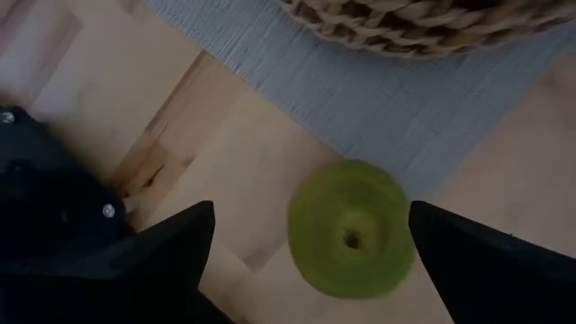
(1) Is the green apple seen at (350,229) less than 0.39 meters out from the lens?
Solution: Yes.
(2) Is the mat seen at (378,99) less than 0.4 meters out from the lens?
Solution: Yes.
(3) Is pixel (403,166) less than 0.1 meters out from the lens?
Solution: No.
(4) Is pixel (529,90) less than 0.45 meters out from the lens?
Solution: Yes.
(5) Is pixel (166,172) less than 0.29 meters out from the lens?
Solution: Yes.
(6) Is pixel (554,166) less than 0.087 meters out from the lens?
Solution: No.
